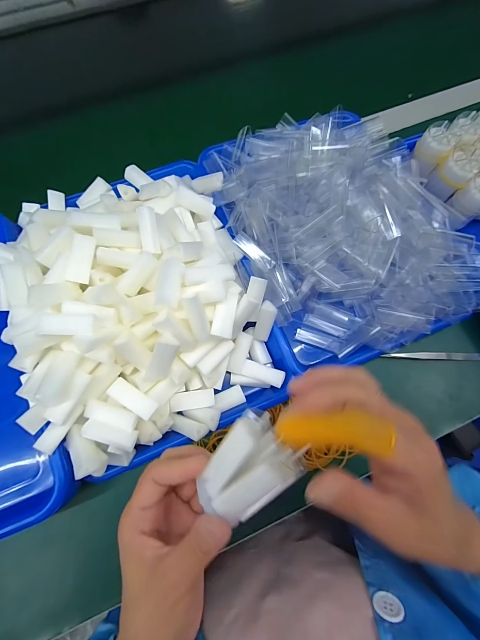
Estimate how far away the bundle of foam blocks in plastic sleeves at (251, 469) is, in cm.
18.7
